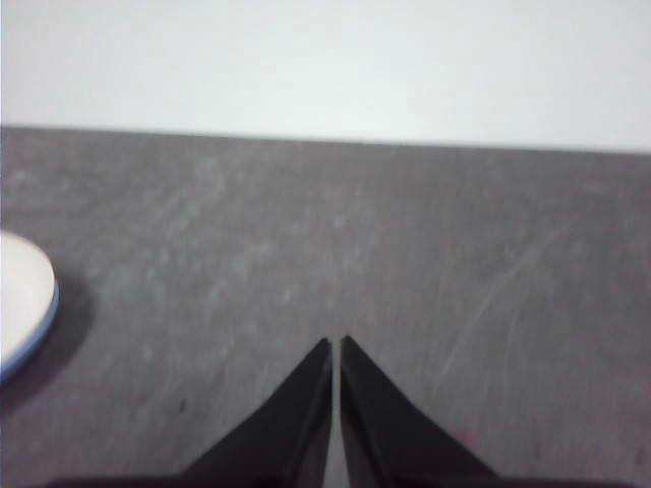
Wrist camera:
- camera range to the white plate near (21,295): 32.9 centimeters
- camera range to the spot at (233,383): 28.2 centimeters
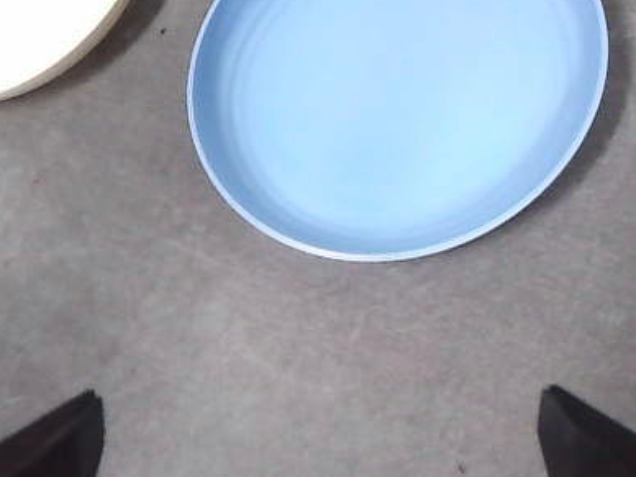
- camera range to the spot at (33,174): 41.4 centimeters
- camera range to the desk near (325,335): 34.3 centimeters
